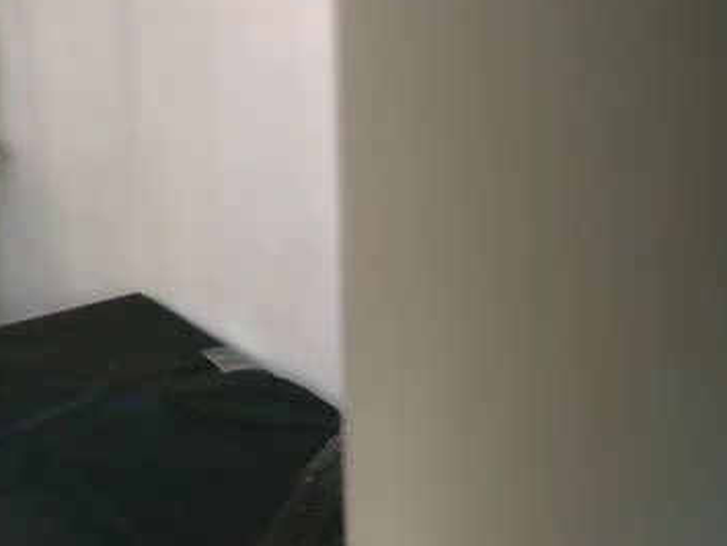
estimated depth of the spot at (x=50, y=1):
87 centimeters
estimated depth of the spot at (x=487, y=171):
5 centimeters
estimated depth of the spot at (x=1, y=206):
101 centimeters
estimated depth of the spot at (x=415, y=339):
6 centimeters
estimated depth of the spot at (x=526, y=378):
5 centimeters
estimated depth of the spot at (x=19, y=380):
84 centimeters
